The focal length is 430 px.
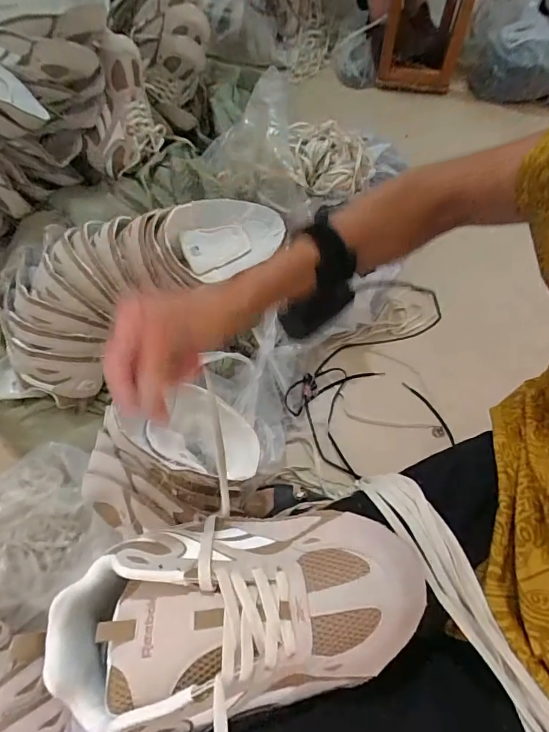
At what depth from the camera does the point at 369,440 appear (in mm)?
767

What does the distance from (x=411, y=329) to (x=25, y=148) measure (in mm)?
821

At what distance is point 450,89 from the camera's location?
4.291 feet

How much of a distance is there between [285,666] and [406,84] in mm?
1499

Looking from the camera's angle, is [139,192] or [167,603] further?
[139,192]

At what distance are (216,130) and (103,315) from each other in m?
0.629

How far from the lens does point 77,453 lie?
704 mm

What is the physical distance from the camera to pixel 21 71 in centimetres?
74.5

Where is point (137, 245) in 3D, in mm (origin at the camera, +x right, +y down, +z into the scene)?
(-218, -192, 695)

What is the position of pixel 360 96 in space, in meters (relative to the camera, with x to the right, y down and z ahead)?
(0.258, -0.805, 1.281)

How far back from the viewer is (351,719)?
0.292 meters

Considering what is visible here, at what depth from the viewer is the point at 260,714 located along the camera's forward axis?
0.940 ft

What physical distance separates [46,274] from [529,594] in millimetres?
706

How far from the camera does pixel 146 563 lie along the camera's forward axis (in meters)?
0.300

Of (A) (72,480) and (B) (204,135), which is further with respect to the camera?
(B) (204,135)

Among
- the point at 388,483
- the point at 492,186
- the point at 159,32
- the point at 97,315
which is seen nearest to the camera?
the point at 492,186

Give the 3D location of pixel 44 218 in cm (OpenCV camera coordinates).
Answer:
(-45.3, -29.1, 86.2)

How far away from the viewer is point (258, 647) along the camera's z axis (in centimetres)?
27.6

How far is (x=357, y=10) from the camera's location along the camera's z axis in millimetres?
1408

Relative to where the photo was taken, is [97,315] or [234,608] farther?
[97,315]

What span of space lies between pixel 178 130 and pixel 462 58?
86.0 centimetres

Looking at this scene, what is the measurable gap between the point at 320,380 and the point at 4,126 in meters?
0.684

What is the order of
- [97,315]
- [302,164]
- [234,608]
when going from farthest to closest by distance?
1. [302,164]
2. [97,315]
3. [234,608]
